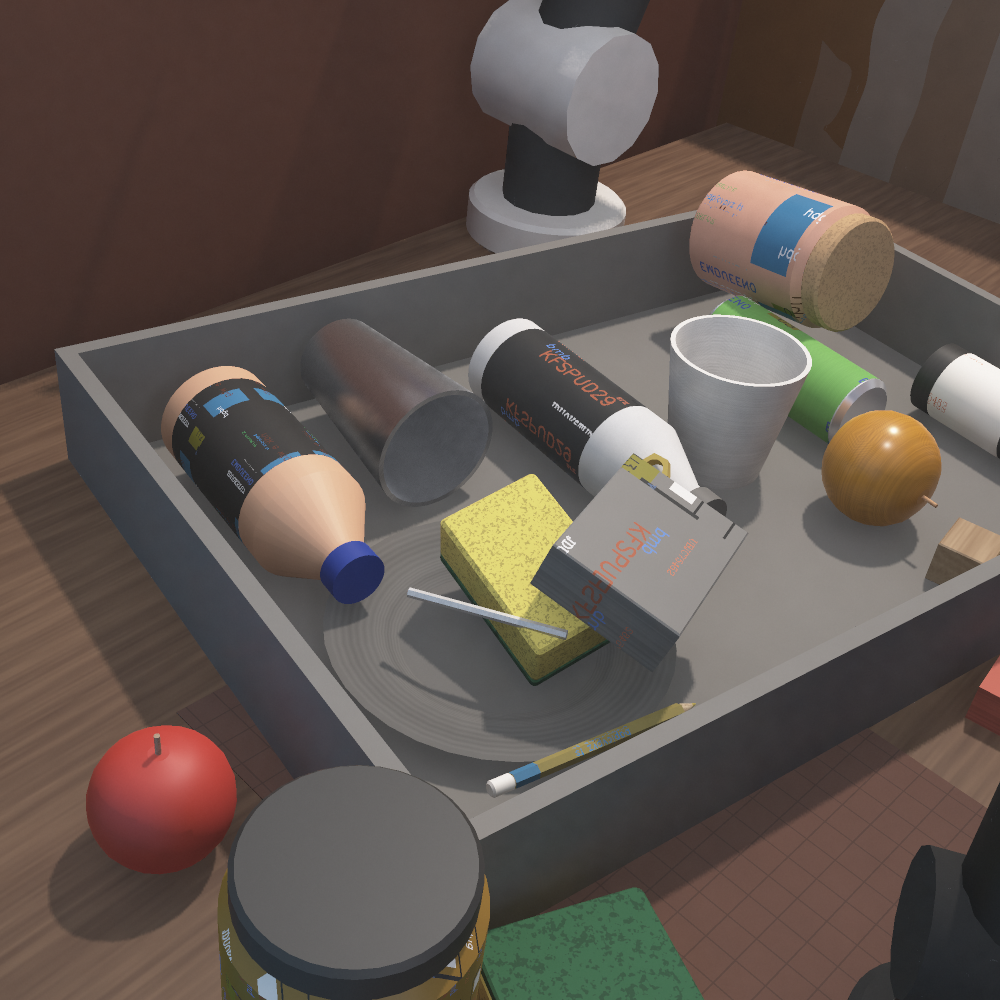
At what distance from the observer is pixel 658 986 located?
462 millimetres

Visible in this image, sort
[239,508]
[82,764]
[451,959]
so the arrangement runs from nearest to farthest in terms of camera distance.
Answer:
[451,959] < [82,764] < [239,508]

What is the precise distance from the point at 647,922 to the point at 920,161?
3.133ft

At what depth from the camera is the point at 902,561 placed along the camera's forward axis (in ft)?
2.421

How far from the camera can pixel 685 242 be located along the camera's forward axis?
947 mm

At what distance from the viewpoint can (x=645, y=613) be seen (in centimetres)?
55.9

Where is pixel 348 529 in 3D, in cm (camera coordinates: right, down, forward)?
(-7.7, 1.5, 63.1)

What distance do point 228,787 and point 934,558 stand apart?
1.401 ft

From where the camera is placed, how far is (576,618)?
59.7 cm

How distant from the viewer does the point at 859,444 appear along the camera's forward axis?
727 millimetres

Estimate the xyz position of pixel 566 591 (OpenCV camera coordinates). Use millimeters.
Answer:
(31, 43, 577)

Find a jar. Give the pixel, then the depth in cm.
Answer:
(354, 893), 37.7 cm

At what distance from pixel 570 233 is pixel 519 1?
0.601ft

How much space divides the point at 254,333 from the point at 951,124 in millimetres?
765

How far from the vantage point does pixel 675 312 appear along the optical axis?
96.6 cm

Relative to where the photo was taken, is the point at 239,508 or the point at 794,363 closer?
the point at 239,508

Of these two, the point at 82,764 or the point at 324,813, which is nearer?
the point at 324,813

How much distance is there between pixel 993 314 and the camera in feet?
2.868
